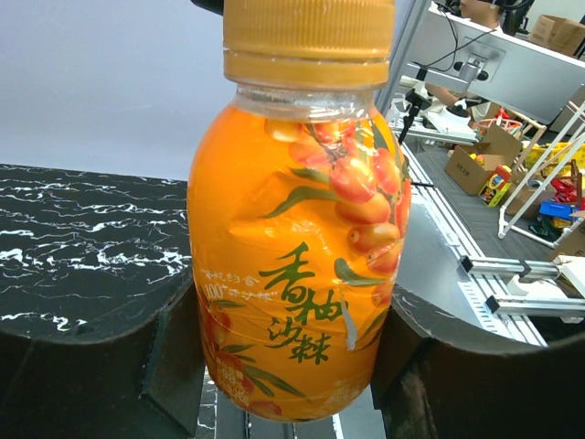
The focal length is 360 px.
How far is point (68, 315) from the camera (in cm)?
53.3
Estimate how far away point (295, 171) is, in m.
0.08
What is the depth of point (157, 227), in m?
0.71
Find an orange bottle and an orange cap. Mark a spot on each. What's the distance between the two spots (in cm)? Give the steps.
Orange bottle: pixel (299, 198), depth ≈ 7.8 cm
Orange cap: pixel (291, 43), depth ≈ 7.0 cm
Gap across the image ≈ 3.0 cm
Depth gap = 7.8 - 7.0 = 0.8 cm
Total distance = √(gap across the image² + depth gap²) = √(3.0² + 0.8²) = 3.1 cm
